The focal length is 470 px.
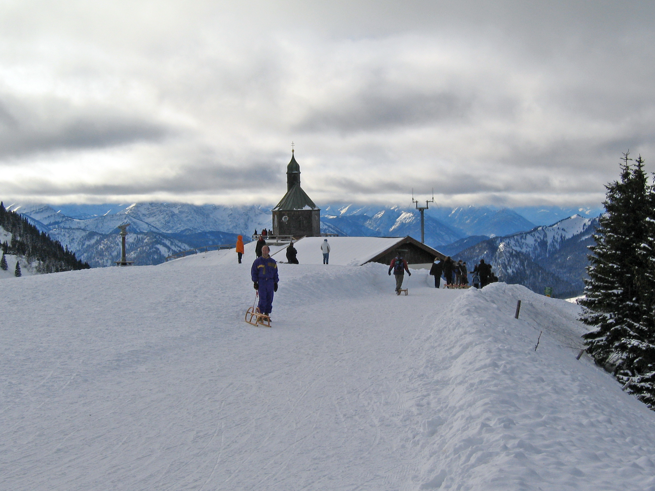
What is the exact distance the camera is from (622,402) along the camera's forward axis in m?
9.41

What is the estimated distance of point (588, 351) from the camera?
60.5ft

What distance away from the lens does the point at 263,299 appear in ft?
46.5

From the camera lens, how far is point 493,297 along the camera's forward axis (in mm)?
17608

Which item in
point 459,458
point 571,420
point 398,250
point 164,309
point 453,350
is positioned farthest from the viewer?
point 398,250

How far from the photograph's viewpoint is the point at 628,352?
16.5m

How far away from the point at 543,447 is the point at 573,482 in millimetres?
763

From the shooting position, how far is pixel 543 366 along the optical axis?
931cm

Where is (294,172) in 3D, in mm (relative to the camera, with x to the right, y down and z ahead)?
(-5303, -11730, 76353)

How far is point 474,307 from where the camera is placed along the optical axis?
1359 cm

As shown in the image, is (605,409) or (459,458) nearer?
(459,458)

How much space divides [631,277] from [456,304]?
25.0ft

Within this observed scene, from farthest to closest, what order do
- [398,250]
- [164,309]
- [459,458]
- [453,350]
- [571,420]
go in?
[398,250] > [164,309] > [453,350] > [571,420] > [459,458]

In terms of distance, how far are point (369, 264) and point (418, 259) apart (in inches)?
652

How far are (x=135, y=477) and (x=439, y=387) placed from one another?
16.3ft

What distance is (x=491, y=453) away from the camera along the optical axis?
533cm

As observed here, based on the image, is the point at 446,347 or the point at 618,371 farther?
the point at 618,371

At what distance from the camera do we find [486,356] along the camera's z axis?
884cm

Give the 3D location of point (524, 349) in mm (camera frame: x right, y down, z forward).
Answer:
(4446, 2342, 10471)

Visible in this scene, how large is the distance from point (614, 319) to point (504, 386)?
13.2 meters

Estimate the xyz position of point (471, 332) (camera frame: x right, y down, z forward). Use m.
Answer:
(3.32, 2.01, 10.71)

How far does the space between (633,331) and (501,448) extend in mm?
14217

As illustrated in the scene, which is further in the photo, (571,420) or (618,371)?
(618,371)
